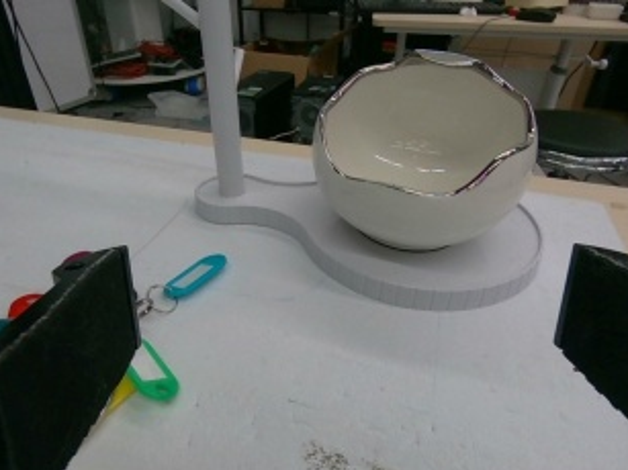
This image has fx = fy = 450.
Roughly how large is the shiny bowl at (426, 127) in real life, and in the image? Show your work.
True span ~ 12.8 cm
Opposite edges: (319, 184), (532, 119)
Apparent span = sqrt((532 - 319)**2 + (184 - 119)**2) = 223 px
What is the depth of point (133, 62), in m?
2.649
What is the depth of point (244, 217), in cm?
33.3
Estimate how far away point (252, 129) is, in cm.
158.1
